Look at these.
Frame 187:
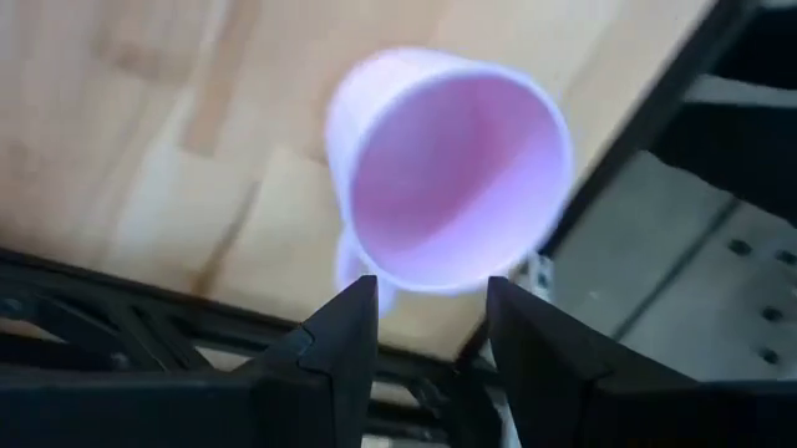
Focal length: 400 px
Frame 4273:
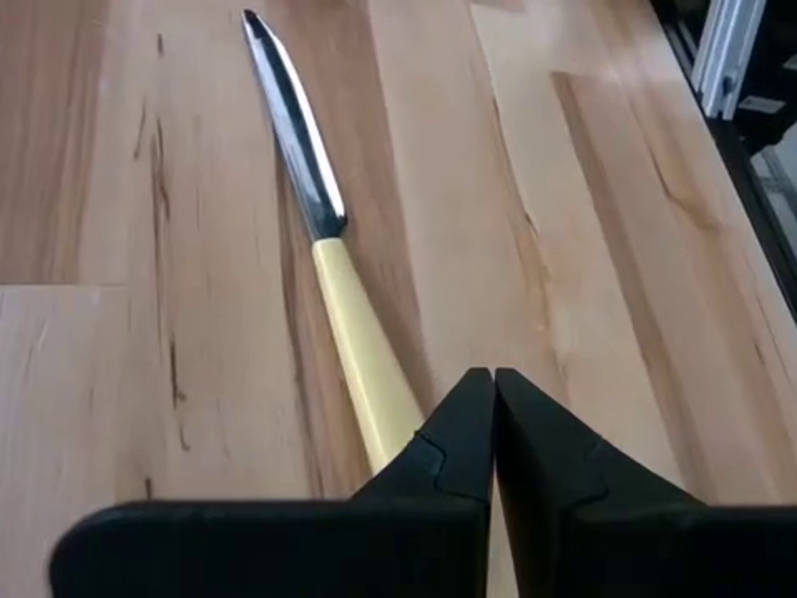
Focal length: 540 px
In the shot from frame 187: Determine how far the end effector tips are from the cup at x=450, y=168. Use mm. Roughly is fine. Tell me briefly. About 135 millimetres straight-line.
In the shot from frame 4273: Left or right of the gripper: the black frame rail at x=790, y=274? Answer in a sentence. The answer is right.
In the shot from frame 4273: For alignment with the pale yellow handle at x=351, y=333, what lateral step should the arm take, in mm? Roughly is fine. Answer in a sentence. That's 40 millimetres to the left.
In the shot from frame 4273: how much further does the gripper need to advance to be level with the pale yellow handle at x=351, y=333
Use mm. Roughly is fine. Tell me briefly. Around 53 millimetres to go.
